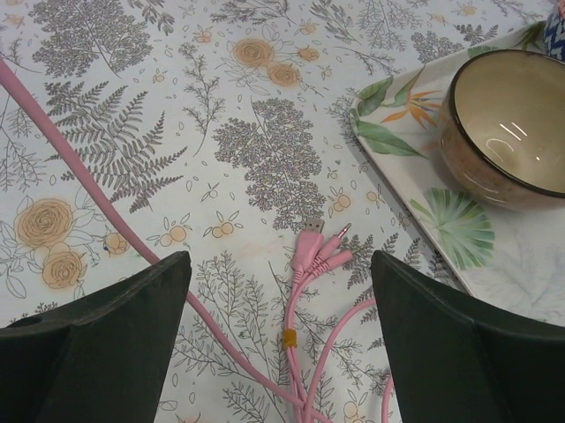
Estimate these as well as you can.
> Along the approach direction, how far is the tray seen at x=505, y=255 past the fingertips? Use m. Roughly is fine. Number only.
0.07
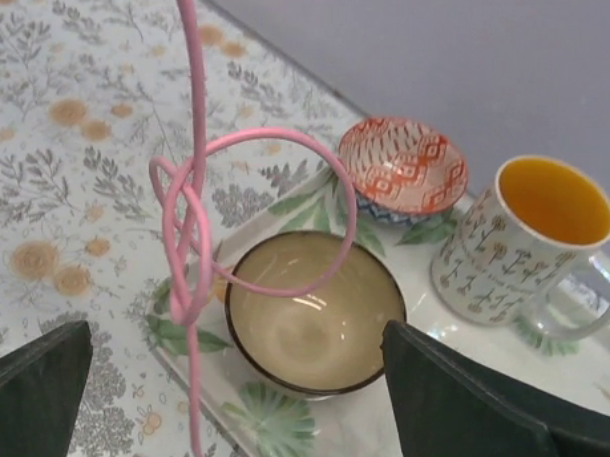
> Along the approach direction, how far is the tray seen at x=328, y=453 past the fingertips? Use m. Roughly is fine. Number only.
0.06
